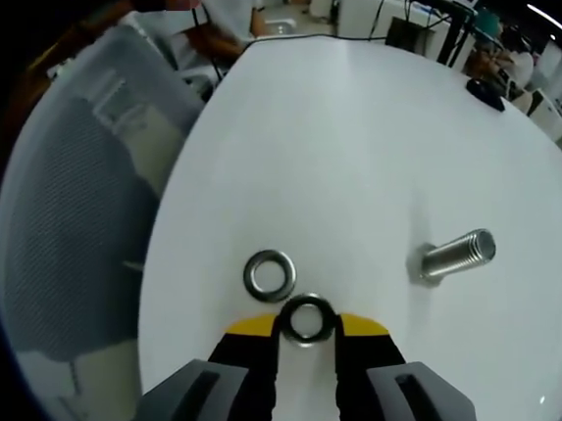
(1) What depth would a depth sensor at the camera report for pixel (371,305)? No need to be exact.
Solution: roughly 12cm
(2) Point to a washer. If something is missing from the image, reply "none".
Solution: (306,319)
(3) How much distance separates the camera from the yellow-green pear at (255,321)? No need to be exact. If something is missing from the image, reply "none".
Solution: none
